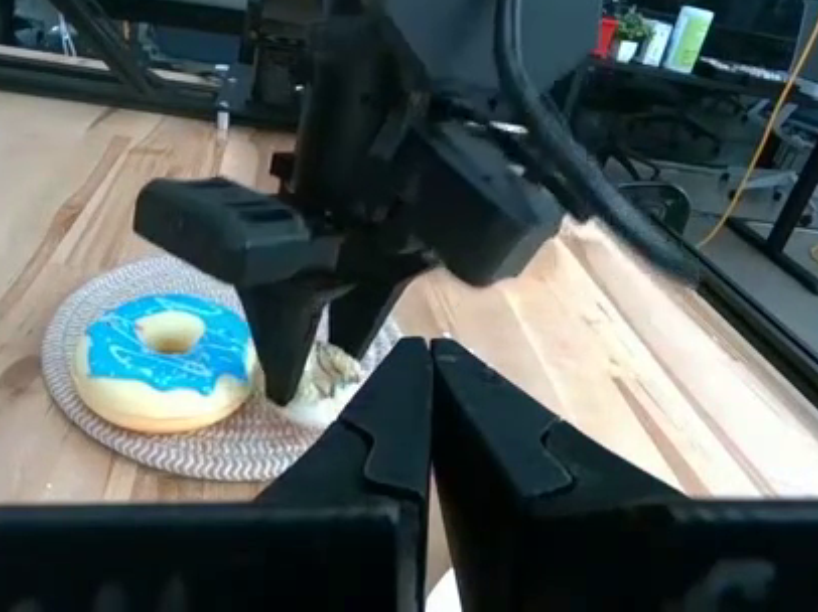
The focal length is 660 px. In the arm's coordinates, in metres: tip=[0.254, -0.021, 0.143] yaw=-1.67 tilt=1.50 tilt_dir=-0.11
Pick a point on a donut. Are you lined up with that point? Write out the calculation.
Donut: at (162, 371)
Where the gripper would land, going straight down: below the picture
Offset right in the picture ≈ -0.084 m
Offset up in the picture ≈ 0.147 m
Picture right, in the arm's axes = (cos(yaw), sin(yaw)) = (cos(-1.67), sin(-1.67)) = (-0.099, -0.995)
Picture up, in the arm's axes = (-sin(yaw), cos(yaw)) = (0.995, -0.099)
Move = offset right × picture right + offset up × picture up = -0.084 × (-0.099, -0.995) + 0.147 × (0.995, -0.099) = (0.155, 0.069) m
Goal = tip + move = (0.254, -0.021) + (0.155, 0.069) = (0.409, 0.048) m
Distance to move = √(0.155² + 0.069²) = 0.170 m
Lined up (within 0.02 m)? 0.170 ≥ 0.02, so no
